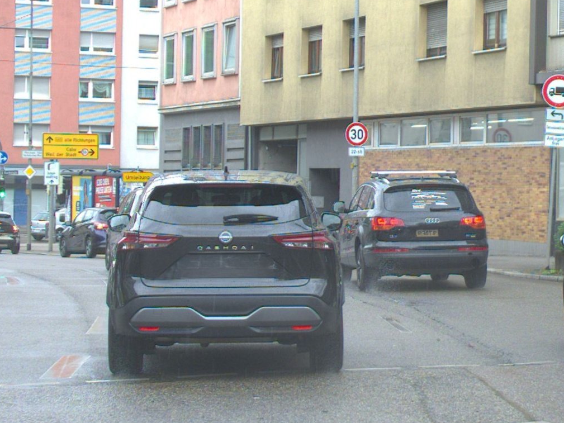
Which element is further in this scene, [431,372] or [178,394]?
[431,372]

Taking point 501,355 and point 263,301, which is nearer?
point 263,301

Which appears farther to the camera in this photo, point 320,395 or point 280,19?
point 280,19

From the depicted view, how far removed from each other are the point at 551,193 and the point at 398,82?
837 centimetres

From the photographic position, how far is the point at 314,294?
13.9 metres

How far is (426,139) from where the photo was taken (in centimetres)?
5468

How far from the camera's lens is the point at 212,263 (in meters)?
13.9

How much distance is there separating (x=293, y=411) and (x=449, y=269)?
1566 centimetres

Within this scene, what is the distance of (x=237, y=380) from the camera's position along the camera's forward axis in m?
14.5

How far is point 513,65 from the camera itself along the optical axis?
43557 mm

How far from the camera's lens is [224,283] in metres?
13.9

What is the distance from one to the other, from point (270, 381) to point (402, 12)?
119ft

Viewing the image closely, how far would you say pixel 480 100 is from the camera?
45.1 meters

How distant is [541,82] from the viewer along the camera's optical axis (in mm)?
42180

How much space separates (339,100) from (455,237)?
26.4 meters

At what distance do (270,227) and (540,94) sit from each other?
28.9 metres

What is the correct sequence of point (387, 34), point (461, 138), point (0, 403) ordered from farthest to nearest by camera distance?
point (461, 138)
point (387, 34)
point (0, 403)

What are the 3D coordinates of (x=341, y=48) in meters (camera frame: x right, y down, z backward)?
(1.69, -4.56, -53.88)

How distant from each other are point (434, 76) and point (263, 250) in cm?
3425

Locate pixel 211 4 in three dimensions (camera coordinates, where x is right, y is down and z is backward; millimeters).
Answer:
(-2474, -7198, -67032)

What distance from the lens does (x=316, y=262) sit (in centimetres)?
1393

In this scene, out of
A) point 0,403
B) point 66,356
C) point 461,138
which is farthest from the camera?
point 461,138

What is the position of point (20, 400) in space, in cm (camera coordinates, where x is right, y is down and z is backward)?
(-182, 131, -1345)
